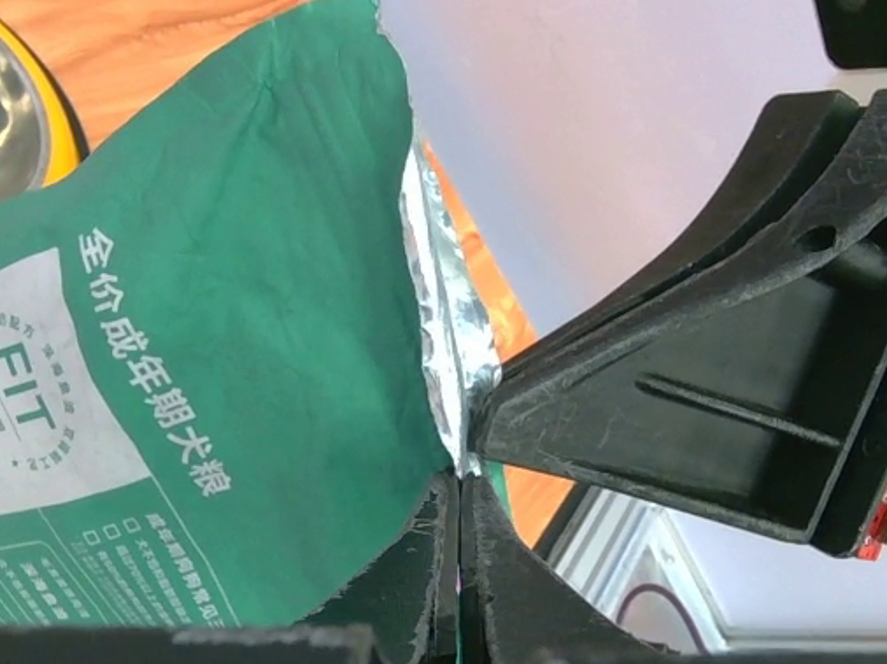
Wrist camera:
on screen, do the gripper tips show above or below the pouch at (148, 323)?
Below
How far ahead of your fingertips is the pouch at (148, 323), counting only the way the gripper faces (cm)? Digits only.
3.1
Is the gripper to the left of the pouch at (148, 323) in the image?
No
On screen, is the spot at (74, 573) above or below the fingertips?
Below
